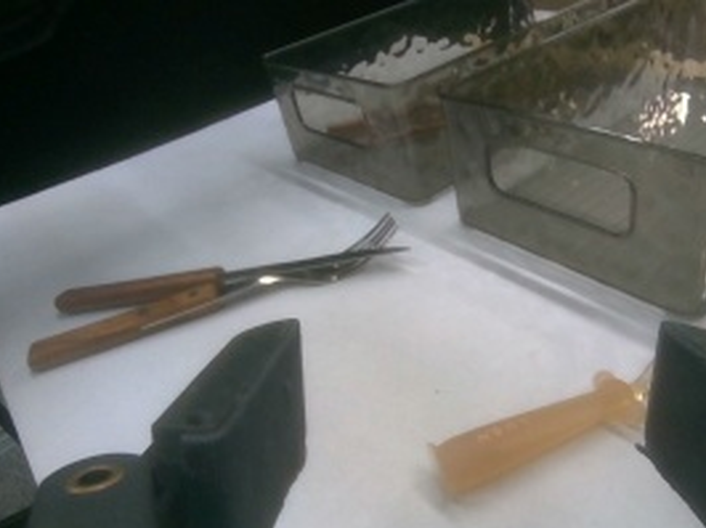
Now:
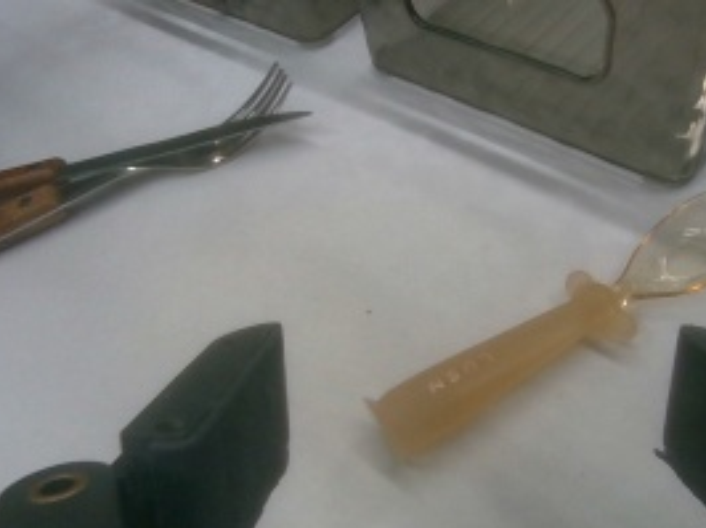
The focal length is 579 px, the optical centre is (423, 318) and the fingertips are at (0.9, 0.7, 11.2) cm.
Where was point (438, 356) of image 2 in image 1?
[487, 420]
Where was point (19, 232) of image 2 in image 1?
[184, 314]
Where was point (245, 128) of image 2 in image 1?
[359, 255]
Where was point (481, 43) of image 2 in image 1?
[543, 208]
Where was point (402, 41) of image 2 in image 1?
[484, 204]
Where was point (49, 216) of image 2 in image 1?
[206, 306]
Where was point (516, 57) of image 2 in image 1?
[568, 218]
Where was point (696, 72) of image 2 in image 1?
[697, 233]
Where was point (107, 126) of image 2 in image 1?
[256, 249]
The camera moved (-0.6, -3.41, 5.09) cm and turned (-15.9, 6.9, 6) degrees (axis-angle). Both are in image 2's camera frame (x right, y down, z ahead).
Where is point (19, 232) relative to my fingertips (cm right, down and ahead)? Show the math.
Match in image 1: (184, 314)
Lens distortion: small
With the camera's turn undone = (184, 314) rotated by (15.9, -6.9, -6) degrees = (79, 176)
Disparity in x = 79 - 19 = 60 px
Pixels from centre = 79 - 423 = -344 px
Depth = (focal length · move right - pixels from centre · move ahead) / disparity = (579 · (-0.6) - (-344) · 5.09) / 60 = (-347.4 - (-1750.96)) / 60 = 1403.56 / 60 = 23.4 cm
Right of the camera = (x - centre x) · depth / focal length = (19 - 423) · 23.4 / 579 = -16.3 cm
Down from the camera = (y - centre y) · depth / focal length = (232 - 318) · 23.4 / 579 = -3.5 cm
Offset = (right, down, depth) - fingertips = (-16.3, -3.5, 23.4) - (0.9, 0.7, 11.2) = (-17.2, -4.2, 12.2) cm
Between the fingers? no
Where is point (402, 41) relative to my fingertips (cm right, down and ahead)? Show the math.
Match in image 1: (484, 204)
Lens distortion: small, but the shift is too small to rely on once the turn is undone
Estimated depth ≈ 23.3 cm
Right of the camera ≈ -0.9 cm
Down from the camera ≈ -11.3 cm
Offset = (right, down, depth) - fingertips = (-0.9, -11.3, 23.3) - (0.9, 0.7, 11.2) = (-1.8, -12.0, 12.1) cm
Between the fingers? no
